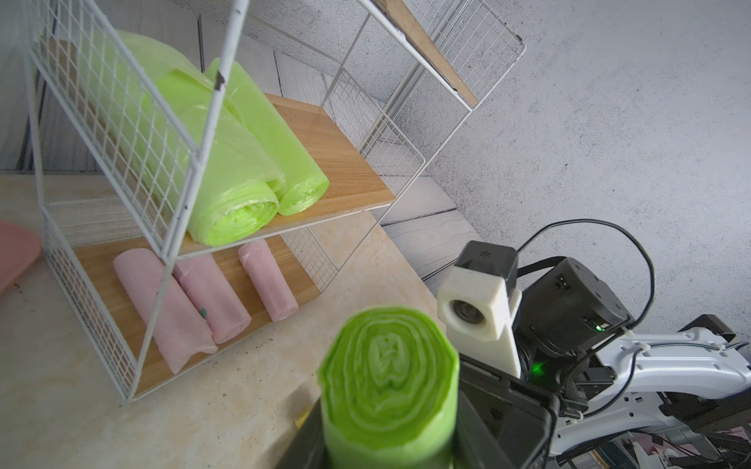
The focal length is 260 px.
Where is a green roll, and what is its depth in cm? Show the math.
Location: (366, 396)
Edge pixels: (320, 387), (457, 387)
Size in pixels = 457 - 320 = 137 px
Actual size ~ 3.7 cm
Depth = focal length * actual size / size in pixels = 260 * 3.7 / 137 = 7.0 cm
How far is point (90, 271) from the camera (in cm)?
31.4
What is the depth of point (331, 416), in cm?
6.7
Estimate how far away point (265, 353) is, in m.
0.394
